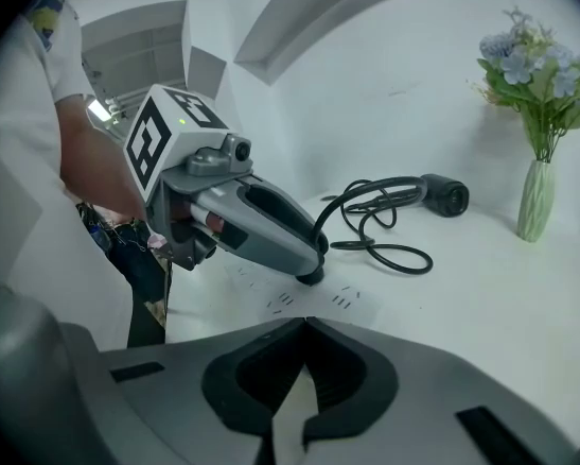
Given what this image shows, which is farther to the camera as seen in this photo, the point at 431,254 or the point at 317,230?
the point at 431,254

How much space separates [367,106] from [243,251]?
0.541m

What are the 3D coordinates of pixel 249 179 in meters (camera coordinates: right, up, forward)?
(-0.040, 0.052, 0.155)

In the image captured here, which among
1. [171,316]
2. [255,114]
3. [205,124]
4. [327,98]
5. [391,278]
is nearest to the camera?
[205,124]

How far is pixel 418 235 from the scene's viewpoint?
21.8cm

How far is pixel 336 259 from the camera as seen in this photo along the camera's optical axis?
224mm

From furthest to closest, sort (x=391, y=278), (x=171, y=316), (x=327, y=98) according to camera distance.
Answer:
(x=327, y=98), (x=171, y=316), (x=391, y=278)

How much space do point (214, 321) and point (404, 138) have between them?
0.565 metres

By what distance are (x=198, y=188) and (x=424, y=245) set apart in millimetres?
280

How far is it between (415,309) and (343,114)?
59.1cm

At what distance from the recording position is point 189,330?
17.1cm

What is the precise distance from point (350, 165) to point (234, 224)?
0.546m

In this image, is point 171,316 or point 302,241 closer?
point 302,241

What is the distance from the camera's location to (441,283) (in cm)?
12.6

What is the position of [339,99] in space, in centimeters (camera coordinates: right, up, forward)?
(15.6, 45.4, 44.1)

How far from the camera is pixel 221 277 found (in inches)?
10.53

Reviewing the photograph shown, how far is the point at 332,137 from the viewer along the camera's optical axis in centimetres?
54.1

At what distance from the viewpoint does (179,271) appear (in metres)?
0.348

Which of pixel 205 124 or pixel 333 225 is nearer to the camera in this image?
pixel 205 124

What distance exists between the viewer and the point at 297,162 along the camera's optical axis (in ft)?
2.582

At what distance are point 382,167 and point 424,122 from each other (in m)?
0.178

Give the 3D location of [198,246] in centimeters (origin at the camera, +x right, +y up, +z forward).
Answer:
(-8.9, -1.3, 14.7)

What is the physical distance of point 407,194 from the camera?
11.72 inches
